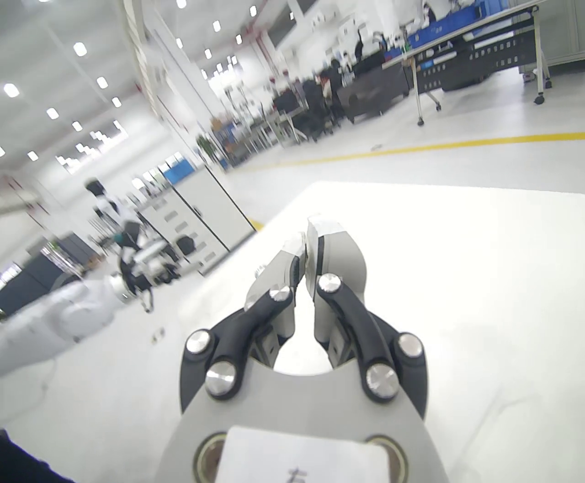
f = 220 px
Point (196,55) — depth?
roughly 5.48 metres
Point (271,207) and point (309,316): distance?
roughly 2.57 metres
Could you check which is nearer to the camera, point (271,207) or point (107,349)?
point (107,349)
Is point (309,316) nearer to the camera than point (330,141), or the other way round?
point (309,316)
